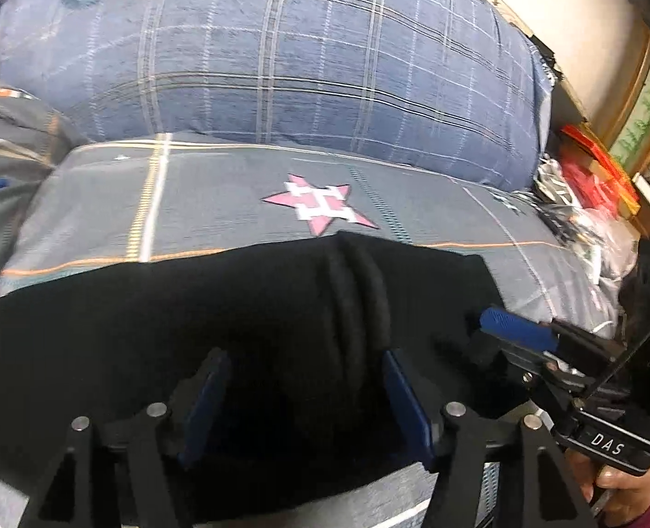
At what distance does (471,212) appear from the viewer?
1.253 ft

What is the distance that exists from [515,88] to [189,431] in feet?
2.621

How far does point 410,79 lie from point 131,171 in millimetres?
435

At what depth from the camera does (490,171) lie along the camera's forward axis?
0.580 m

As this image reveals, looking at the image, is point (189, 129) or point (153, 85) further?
point (189, 129)

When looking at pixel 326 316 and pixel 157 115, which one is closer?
pixel 326 316

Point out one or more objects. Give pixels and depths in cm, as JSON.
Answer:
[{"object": "bed", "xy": [227, 207], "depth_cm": 23.3}]

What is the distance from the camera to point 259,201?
9.84 inches

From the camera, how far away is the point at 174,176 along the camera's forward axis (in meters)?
0.248

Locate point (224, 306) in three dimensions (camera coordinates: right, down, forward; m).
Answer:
(-0.054, 0.023, 0.145)

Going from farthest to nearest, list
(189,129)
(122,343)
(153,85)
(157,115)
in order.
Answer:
(189,129) > (157,115) > (153,85) > (122,343)

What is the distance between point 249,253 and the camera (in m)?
0.172

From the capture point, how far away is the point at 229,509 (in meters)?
0.085

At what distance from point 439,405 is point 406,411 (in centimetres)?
1.2

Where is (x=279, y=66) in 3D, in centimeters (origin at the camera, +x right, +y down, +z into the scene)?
(-5.7, -26.7, 30.9)

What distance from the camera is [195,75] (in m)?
0.272

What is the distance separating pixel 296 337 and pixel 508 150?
27.89 inches

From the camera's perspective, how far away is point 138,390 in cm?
10.3
